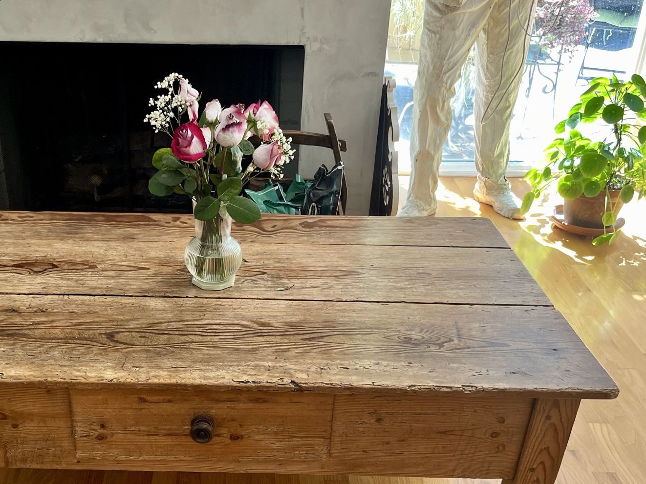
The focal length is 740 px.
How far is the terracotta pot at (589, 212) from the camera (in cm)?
314.1
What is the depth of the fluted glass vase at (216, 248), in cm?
154.0
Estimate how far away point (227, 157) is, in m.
1.427
